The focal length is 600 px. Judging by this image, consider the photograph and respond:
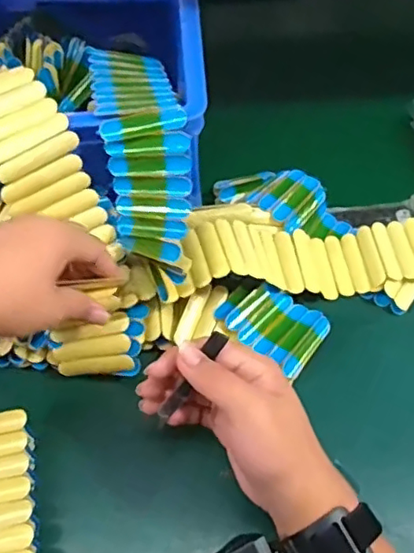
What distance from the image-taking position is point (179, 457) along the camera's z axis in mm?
467

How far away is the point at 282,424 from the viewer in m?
0.37

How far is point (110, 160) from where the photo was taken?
18.08 inches

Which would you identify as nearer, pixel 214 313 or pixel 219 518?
pixel 219 518

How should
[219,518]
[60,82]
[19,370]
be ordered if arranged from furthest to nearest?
1. [60,82]
2. [19,370]
3. [219,518]

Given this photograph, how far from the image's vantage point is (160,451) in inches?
18.61

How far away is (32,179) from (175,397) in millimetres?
190

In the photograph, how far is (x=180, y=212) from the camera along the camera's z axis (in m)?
0.45

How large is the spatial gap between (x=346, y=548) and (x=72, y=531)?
0.703 feet

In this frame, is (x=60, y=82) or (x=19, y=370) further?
(x=60, y=82)

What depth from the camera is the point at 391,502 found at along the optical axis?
453 millimetres

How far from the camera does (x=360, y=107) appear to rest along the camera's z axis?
733 mm

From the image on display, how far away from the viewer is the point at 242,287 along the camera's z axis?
0.51 metres

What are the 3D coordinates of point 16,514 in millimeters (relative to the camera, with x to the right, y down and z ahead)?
(-121, 151, 382)

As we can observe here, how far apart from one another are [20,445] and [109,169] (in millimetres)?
209

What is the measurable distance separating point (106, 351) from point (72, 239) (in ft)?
0.34

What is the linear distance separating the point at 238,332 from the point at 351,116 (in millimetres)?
382

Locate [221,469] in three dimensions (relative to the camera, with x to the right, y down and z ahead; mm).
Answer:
(11, 145, 449)

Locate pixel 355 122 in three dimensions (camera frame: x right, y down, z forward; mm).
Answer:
(181, -187, 740)

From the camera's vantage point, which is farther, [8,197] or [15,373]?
[15,373]

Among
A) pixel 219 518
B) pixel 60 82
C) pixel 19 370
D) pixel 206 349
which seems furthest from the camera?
pixel 60 82

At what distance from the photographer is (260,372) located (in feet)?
1.29

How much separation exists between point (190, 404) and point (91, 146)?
0.20m
